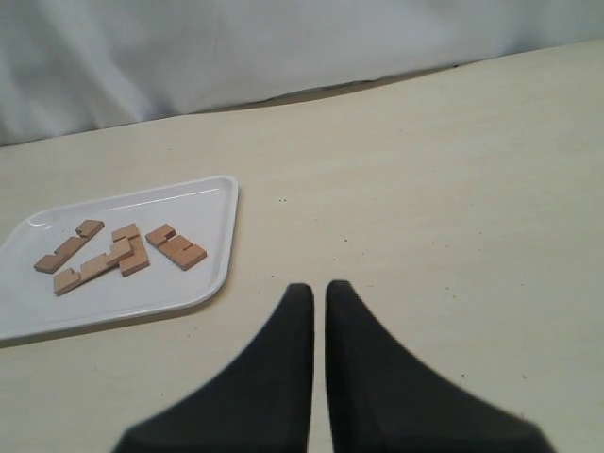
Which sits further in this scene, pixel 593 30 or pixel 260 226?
pixel 593 30

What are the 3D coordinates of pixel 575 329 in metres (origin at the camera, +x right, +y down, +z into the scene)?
(0.172, 0.077, 0.295)

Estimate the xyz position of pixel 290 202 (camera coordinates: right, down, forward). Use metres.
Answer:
(-0.011, -0.005, 0.476)

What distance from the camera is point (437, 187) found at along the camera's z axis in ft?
1.463

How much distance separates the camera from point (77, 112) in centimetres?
73.9

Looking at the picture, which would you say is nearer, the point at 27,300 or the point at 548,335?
the point at 548,335

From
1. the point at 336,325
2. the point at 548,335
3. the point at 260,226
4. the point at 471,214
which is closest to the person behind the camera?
the point at 336,325

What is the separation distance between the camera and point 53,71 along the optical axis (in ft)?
2.292

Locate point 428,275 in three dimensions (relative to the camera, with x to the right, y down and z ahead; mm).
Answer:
(98, 52, 356)

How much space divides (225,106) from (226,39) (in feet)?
0.340

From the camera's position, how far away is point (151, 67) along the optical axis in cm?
69.1

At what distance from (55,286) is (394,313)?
0.307m

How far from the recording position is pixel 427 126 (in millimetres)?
546

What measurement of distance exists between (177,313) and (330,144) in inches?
10.97

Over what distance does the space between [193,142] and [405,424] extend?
2.023 feet

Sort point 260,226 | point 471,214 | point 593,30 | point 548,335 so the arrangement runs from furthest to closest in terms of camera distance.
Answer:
point 593,30 > point 260,226 > point 471,214 > point 548,335

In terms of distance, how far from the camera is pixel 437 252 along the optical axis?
1.228 ft

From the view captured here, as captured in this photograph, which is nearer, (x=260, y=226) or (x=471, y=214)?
(x=471, y=214)

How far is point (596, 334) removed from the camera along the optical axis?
0.949 ft

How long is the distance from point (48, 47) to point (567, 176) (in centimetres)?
68.4

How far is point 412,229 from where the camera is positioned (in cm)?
40.3

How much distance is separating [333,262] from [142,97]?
1.587ft

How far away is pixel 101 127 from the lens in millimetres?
753
